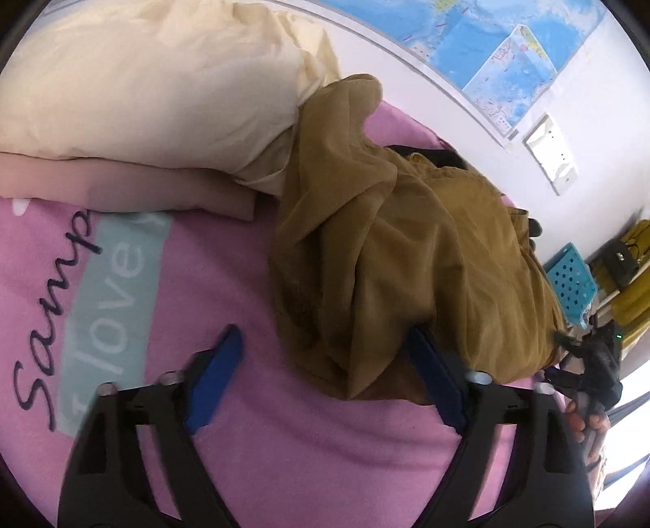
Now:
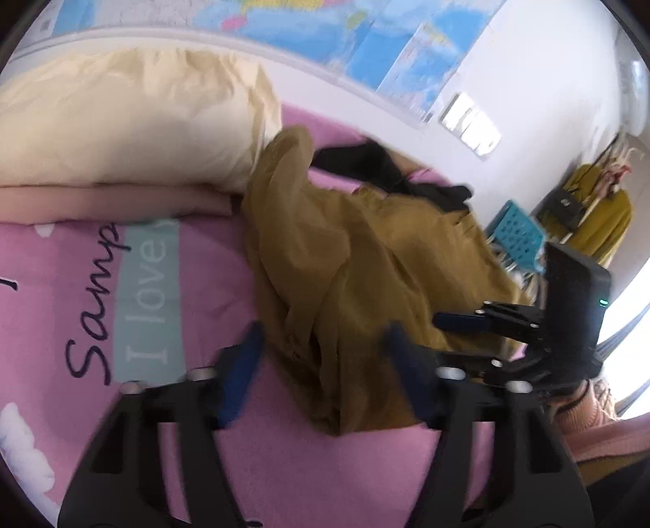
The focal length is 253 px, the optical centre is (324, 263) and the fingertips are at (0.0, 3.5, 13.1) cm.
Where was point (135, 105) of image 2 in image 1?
[140, 53]
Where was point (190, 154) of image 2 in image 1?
[202, 123]
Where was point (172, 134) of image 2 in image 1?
[180, 93]
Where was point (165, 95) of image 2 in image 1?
[186, 45]
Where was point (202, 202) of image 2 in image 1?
[210, 197]
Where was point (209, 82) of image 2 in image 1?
[251, 35]
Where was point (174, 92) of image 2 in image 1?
[199, 42]
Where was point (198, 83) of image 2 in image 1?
[236, 35]
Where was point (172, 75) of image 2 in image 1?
[207, 27]
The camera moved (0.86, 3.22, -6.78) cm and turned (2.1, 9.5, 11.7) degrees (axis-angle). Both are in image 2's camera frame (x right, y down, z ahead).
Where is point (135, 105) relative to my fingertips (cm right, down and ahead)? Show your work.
Match in image 1: (140, 53)
Lens distortion: too large to triangulate
Depth by eye: about 11.6 cm
Right of the camera: about -13.7 cm
Down from the camera: about -11.5 cm
Offset = (right, down, depth) - fingertips = (-13.7, -11.5, 11.6) - (0.0, 3.5, 13.1) = (-13.7, -15.0, -1.5) cm
If I closed now, would that point be between the fingertips? no
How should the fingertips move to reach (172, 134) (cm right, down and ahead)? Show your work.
Match in image 1: (180, 93)
Lens distortion: too large to triangulate
Depth by eye: about 13.5 cm
Right of the camera: about -10.6 cm
Down from the camera: about -9.0 cm
Offset = (right, down, depth) - fingertips = (-10.6, -9.0, 13.5) - (0.0, 3.5, 13.1) = (-10.6, -12.5, 0.4) cm
If I closed now, would that point be between the fingertips? no
